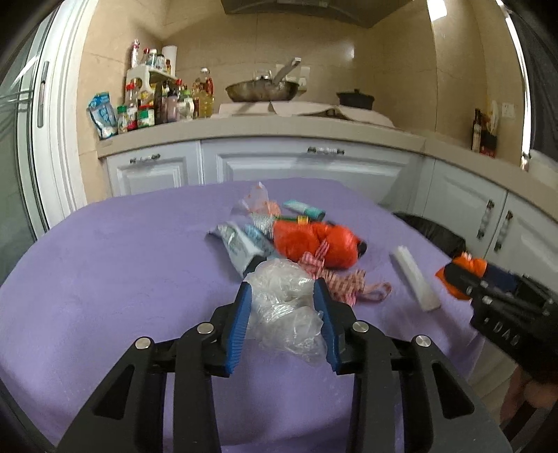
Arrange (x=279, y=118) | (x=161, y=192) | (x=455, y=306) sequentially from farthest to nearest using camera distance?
(x=279, y=118) > (x=161, y=192) > (x=455, y=306)

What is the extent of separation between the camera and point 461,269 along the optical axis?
123 millimetres

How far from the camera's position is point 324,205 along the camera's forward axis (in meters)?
0.386

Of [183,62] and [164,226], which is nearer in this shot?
[164,226]

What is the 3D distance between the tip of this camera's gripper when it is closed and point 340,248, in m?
0.100

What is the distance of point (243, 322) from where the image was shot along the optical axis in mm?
89

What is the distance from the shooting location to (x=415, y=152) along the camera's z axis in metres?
0.637

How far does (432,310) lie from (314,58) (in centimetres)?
127.5

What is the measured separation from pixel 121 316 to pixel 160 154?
591 millimetres

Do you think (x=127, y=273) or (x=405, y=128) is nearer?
(x=127, y=273)

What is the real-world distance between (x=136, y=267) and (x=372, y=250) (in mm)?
296

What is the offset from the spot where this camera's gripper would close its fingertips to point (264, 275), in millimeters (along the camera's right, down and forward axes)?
(-11, -9, 1)

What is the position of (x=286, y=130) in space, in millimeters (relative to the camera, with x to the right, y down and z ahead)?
(11, -305, 577)

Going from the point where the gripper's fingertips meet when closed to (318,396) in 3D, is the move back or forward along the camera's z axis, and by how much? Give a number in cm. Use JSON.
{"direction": "back", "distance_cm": 2.3}

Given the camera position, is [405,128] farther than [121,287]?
Yes

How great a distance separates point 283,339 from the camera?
10.0cm

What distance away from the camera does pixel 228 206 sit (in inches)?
14.80

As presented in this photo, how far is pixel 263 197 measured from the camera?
33.1cm

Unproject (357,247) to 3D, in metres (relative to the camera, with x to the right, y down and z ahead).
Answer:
(0.086, 0.015, 0.234)

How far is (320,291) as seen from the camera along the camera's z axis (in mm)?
108

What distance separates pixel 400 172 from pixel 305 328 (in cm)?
77.7

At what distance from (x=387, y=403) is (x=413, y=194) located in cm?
87.9

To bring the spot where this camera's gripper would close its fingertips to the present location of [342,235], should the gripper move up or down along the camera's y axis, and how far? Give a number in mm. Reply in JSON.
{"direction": "up", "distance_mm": 34}

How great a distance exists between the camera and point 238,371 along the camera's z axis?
122mm

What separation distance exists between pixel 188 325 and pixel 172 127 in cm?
60.9

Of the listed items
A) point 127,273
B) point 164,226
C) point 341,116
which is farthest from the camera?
point 341,116

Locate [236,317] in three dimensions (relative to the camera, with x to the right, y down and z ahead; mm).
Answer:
(-19, 34, 83)
